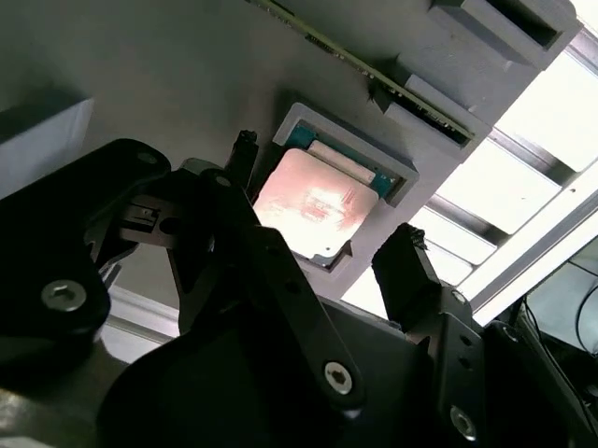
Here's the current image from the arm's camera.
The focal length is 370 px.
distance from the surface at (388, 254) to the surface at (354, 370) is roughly 8 cm
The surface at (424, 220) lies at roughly 18 cm from the camera.
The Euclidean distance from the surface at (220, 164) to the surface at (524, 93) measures 13 cm.
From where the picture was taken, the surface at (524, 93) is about 15 cm away.
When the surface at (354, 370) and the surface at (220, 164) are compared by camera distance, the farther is the surface at (220, 164).
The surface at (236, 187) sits 11 cm from the camera.
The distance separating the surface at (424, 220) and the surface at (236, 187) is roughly 10 cm.
